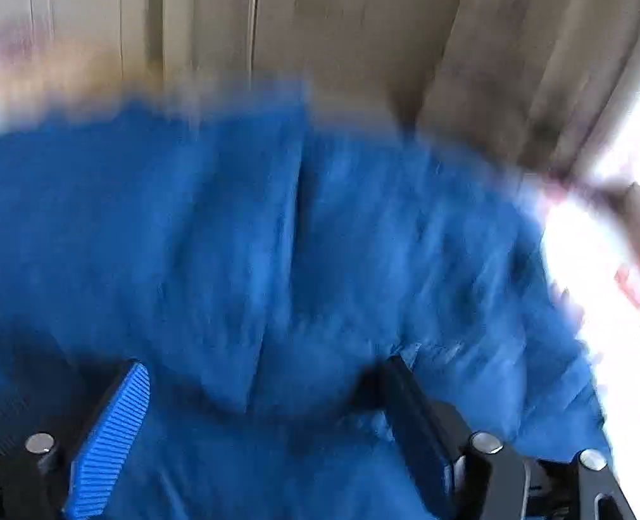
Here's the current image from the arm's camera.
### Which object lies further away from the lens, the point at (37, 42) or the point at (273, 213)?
The point at (37, 42).

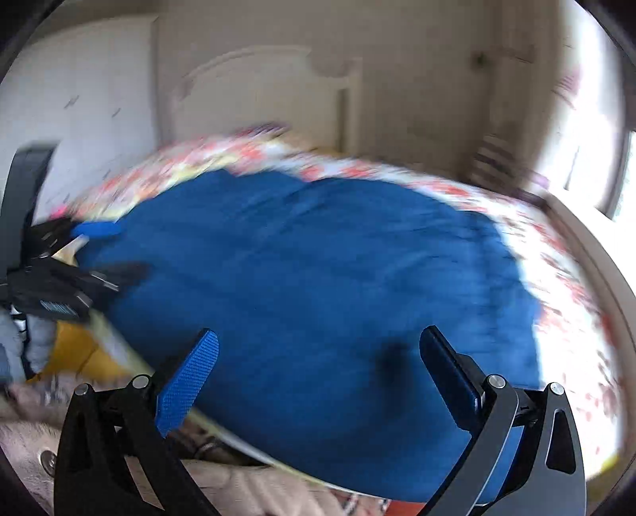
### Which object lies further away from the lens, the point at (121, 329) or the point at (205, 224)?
The point at (205, 224).

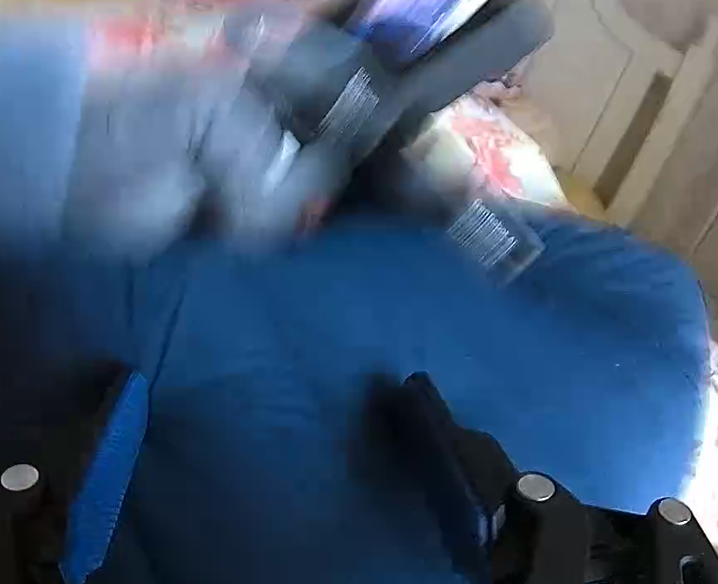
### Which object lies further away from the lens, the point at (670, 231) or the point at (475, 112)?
The point at (670, 231).

